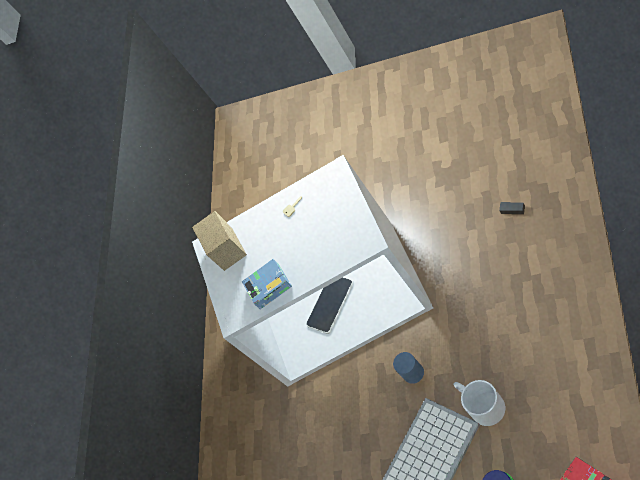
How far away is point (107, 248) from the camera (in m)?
1.931

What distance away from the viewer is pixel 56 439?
3.300 meters

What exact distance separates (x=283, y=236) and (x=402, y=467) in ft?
1.768

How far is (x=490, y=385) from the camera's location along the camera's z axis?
1.825 metres

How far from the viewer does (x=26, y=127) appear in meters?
4.172

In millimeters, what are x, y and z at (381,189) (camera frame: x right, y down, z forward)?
(152, -125, 2240)

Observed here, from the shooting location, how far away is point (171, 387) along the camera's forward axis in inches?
80.78

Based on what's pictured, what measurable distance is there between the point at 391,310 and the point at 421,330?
0.275ft

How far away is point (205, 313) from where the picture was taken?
227.8cm

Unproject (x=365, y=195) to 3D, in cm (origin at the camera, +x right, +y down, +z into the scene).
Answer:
(9.6, -9.4, 192.2)

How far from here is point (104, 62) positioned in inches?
163.85

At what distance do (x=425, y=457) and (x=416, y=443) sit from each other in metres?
0.036

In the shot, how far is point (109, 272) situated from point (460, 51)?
3.495ft

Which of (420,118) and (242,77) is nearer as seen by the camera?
(420,118)

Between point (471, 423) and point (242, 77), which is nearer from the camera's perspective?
point (471, 423)

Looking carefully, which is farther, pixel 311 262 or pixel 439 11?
pixel 439 11

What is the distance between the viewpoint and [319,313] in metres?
2.120
